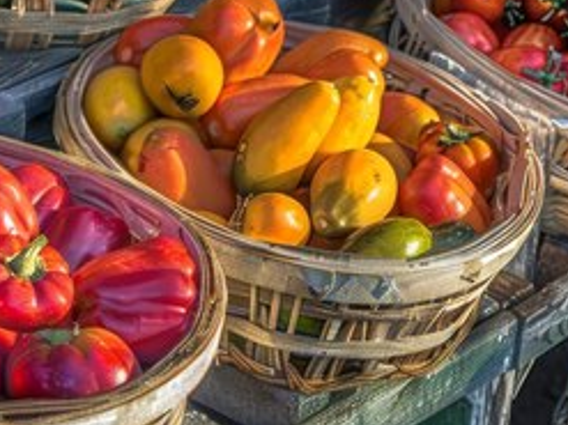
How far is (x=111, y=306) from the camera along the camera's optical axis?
2398 millimetres

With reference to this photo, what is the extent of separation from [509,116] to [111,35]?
2.31 feet

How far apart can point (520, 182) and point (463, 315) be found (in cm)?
25

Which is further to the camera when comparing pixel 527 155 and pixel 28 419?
pixel 527 155

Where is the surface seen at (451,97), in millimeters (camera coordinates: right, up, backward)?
(284, 195, -3202)

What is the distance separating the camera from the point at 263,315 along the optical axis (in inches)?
105

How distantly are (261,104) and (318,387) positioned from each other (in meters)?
0.48

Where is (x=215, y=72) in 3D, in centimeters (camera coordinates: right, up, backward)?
(-11, 22, -296)

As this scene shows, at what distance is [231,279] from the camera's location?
8.72ft

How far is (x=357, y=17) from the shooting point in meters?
3.89

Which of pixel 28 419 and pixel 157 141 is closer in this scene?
pixel 28 419

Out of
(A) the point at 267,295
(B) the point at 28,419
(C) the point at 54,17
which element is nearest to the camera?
(B) the point at 28,419

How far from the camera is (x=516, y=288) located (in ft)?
10.9

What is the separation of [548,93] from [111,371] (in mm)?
1318

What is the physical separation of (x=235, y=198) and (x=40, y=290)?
622 millimetres

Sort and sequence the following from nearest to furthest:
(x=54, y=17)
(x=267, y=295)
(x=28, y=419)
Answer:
(x=28, y=419), (x=267, y=295), (x=54, y=17)

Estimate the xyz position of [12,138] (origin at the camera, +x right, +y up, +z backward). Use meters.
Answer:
(-0.44, 0.12, -3.03)

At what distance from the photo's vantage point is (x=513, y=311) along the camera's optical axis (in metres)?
3.27

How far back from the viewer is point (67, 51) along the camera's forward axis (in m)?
3.29

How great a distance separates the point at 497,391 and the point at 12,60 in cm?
103

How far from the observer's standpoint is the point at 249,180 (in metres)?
2.87

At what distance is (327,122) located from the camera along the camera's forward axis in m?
2.86
